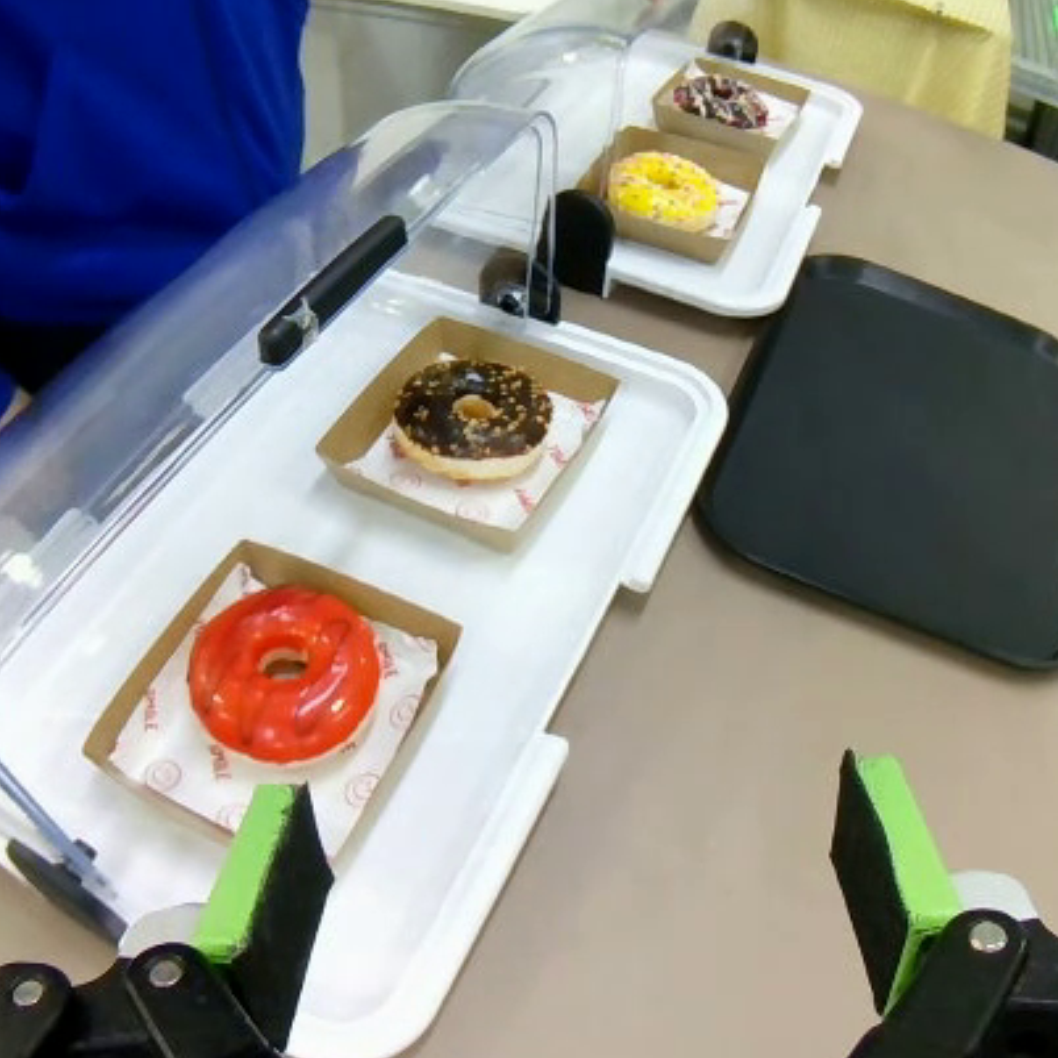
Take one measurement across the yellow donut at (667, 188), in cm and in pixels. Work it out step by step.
Physical size ≈ 9.0 cm
Opposite edges: (611, 171), (716, 205)
Size in the image = √((716 − 611)² + (205 − 171)²) = 110 px
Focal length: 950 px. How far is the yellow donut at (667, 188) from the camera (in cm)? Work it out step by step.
Distance from the camera = focal length × physical size / size in the image = 950 × 9.0 / 110 = 77.7 cm
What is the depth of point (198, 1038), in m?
0.083
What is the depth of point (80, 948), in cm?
37.6
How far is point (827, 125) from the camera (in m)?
0.896
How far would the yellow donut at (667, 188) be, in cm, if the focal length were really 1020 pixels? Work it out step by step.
Distance from the camera = focal length × physical size / size in the image = 1020 × 9.0 / 110 = 83.5 cm
